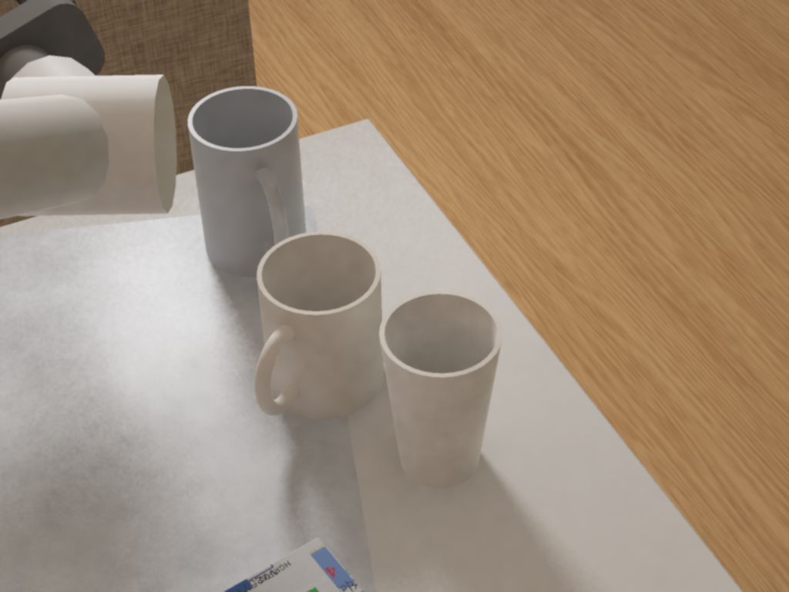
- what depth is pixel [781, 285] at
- 74.5 in
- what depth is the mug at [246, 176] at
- 37.8 in
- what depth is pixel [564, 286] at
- 74.7 in
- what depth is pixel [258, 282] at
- 34.5 in
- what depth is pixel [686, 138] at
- 84.0 in
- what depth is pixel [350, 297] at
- 37.1 in
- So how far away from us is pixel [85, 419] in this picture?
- 36.4 in
